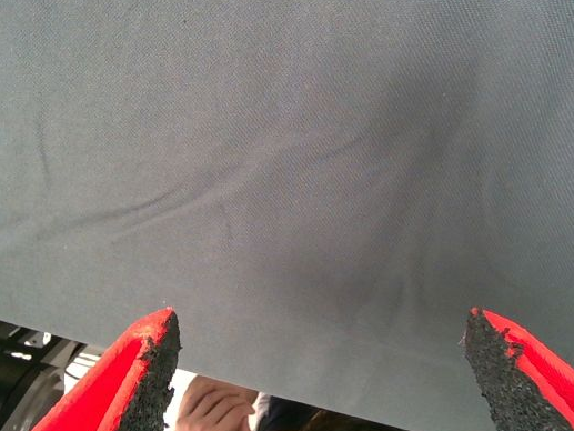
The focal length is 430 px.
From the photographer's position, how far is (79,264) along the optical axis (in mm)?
191

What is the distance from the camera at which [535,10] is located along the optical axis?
144 millimetres

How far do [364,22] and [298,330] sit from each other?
0.440 feet

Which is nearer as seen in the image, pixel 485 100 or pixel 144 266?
pixel 485 100

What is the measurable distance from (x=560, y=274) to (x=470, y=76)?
9.8 cm

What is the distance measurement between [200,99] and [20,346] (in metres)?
0.59

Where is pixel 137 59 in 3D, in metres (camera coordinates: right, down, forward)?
(-0.054, -0.056, 0.154)

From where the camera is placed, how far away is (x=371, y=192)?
172mm

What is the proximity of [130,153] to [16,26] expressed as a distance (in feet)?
0.19

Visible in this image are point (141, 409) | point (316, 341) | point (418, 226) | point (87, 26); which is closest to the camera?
point (141, 409)

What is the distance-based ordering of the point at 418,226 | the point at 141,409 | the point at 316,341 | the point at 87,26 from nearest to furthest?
the point at 141,409, the point at 87,26, the point at 418,226, the point at 316,341

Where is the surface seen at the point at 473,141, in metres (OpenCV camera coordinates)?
(0.071, -0.028, 0.162)

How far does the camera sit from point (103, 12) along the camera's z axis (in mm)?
148

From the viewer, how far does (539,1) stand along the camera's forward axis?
142 millimetres

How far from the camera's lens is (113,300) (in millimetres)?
199

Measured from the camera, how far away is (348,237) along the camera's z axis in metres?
0.18

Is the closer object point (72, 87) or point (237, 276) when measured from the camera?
point (72, 87)

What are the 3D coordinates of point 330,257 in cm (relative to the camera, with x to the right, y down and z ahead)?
(1.9, 1.8, 18.5)

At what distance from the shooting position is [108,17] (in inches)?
5.86

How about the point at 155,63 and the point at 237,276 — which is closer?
the point at 155,63

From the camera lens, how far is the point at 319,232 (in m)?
0.18

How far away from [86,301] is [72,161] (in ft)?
0.23

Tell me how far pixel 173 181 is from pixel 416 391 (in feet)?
0.52
